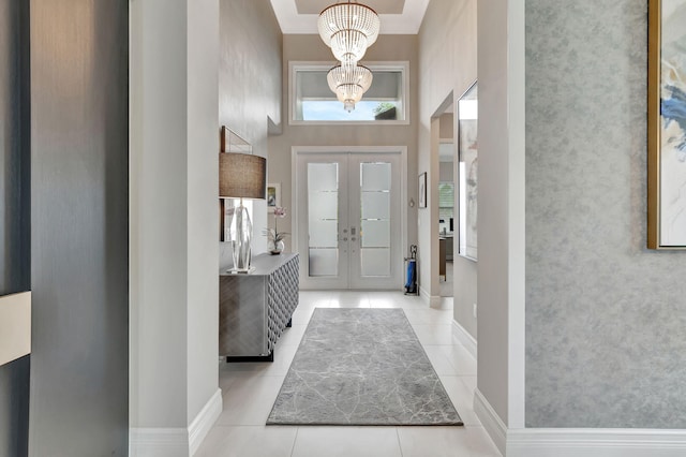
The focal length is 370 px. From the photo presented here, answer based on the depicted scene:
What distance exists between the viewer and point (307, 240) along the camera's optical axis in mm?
6348

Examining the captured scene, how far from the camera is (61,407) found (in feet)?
4.21

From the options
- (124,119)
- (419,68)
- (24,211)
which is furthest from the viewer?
(419,68)

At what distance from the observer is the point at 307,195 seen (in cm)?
635

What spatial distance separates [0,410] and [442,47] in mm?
4879

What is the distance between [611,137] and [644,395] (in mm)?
1319

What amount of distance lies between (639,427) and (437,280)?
332 cm

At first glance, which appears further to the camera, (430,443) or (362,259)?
(362,259)

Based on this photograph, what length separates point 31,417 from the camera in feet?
3.77

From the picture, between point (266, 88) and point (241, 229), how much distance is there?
8.93ft

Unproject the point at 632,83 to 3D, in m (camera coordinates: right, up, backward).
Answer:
(1.46, 0.73, -1.86)

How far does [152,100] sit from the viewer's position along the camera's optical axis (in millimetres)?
1860

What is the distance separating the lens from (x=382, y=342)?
362cm

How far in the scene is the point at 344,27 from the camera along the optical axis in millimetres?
4078

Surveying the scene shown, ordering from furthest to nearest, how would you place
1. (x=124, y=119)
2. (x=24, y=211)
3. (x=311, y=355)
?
(x=311, y=355)
(x=124, y=119)
(x=24, y=211)

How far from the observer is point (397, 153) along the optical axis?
6.25 m

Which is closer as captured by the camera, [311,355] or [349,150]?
[311,355]

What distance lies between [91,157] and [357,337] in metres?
2.96

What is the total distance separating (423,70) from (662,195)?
14.5 ft

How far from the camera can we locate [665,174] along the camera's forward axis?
1.82 metres

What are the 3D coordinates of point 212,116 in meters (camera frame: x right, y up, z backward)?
(-0.81, 0.69, -2.29)

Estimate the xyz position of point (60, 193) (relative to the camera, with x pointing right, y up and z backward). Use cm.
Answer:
(-97, 12, -127)
